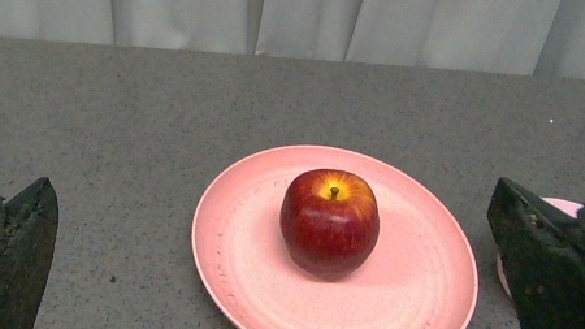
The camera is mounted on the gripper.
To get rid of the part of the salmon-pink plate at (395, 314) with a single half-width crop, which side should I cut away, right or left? Right
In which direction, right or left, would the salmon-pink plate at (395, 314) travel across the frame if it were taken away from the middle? Right
